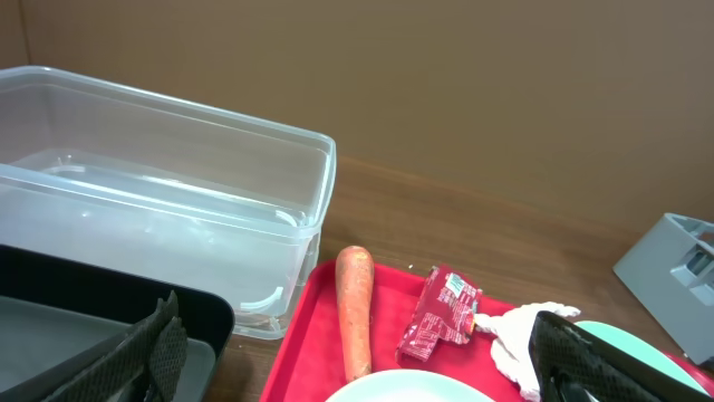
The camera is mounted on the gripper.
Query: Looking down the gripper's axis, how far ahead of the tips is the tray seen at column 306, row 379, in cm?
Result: Approx. 10.6 cm
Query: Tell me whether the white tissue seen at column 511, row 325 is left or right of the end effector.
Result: Right
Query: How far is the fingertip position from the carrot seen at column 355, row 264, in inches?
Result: Approx. 9.0 in
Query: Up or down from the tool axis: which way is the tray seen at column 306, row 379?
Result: Down
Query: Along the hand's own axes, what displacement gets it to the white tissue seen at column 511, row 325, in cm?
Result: Right 13.6 cm, down 16.5 cm, forward 16.7 cm
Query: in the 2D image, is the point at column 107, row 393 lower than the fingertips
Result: Yes
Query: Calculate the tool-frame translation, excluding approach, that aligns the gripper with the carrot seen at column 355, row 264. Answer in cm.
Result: Left 0.2 cm, down 12.0 cm
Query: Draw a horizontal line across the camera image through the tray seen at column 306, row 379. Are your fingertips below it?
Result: No
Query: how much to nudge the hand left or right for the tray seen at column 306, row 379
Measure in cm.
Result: Left 3.6 cm
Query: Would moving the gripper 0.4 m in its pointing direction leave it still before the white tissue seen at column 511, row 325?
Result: No
